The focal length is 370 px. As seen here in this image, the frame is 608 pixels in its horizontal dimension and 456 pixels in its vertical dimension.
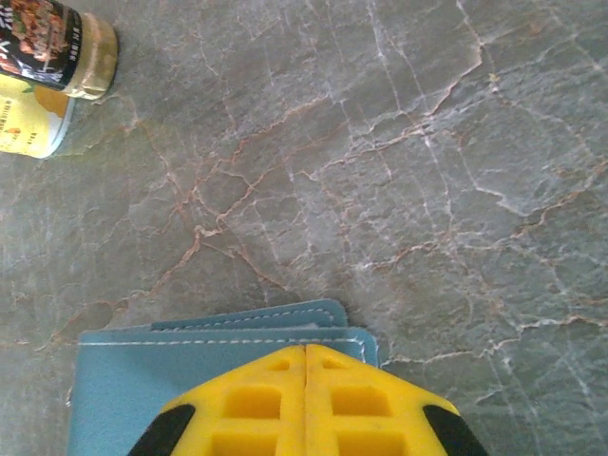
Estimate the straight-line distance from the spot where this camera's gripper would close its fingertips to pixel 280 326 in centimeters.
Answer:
2.1

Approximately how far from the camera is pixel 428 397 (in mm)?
66

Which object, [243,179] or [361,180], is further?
[243,179]

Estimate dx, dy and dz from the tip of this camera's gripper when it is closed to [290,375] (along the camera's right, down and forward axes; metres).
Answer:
(-0.004, -0.005, -0.019)

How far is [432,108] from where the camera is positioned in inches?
3.66

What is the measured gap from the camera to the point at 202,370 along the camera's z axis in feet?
0.33

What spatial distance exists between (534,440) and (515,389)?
1.1 centimetres

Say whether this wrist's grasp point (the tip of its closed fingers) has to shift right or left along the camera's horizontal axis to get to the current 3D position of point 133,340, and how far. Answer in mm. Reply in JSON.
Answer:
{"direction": "left", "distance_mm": 51}

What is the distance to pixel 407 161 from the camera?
96 millimetres

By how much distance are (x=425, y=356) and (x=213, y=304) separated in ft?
0.25

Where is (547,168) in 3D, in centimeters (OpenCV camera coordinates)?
(5.2, -1.2, 7.9)

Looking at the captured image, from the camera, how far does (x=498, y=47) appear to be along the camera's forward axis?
8.5 cm

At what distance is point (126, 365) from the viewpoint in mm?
105

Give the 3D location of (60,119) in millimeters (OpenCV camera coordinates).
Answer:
(-129, -55, 192)

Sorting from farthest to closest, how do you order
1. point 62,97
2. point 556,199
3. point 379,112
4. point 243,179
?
1. point 62,97
2. point 243,179
3. point 379,112
4. point 556,199

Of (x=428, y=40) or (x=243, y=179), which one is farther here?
(x=243, y=179)

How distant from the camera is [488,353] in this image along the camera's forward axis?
0.08 meters

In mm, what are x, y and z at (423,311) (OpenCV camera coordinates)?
(29, 22, 93)

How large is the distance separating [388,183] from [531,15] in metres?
0.05

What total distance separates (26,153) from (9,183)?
55mm

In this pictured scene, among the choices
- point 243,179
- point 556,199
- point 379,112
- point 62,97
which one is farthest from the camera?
point 62,97

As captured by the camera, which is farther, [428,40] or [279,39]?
[279,39]

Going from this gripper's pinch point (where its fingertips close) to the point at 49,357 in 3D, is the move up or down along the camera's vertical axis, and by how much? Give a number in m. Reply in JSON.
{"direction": "down", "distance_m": 0.037}

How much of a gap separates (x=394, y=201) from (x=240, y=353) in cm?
5.7

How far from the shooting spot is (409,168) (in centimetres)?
9.6

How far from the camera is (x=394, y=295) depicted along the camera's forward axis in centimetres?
9.7

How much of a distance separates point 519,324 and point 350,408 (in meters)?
0.04
